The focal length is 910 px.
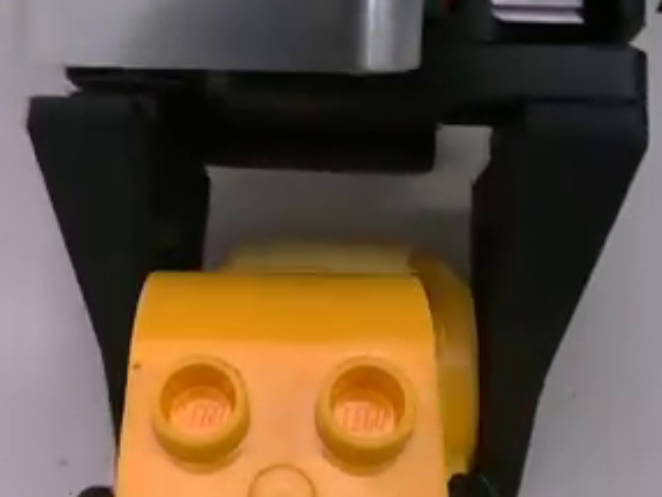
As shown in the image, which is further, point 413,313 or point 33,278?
point 33,278

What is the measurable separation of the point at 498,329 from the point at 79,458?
9.5 centimetres

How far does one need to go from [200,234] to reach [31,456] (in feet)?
0.194

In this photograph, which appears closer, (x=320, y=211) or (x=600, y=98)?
(x=600, y=98)

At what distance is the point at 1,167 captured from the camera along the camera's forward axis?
0.773 ft

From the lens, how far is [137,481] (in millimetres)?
93

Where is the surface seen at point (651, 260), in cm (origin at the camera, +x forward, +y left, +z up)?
(21.2, -7.3, -0.2)

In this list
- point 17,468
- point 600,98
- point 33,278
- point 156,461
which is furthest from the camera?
point 33,278

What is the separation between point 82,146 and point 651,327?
129mm

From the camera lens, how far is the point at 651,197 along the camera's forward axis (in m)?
0.222

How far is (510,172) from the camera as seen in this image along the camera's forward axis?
0.142 meters

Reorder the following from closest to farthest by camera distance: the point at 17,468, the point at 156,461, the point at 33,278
the point at 156,461 → the point at 17,468 → the point at 33,278

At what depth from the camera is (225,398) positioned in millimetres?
98

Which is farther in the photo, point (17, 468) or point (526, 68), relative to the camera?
point (17, 468)

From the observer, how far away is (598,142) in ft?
0.457

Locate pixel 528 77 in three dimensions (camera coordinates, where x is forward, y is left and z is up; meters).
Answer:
(0.141, -0.030, 0.027)

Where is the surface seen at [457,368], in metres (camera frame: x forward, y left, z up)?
(0.152, -0.021, -0.020)

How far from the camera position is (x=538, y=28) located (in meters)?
0.149

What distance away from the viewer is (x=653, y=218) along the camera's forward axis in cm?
21.9

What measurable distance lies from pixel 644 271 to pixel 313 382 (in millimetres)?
134

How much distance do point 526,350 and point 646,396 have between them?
0.183ft

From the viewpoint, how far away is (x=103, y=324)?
154 mm
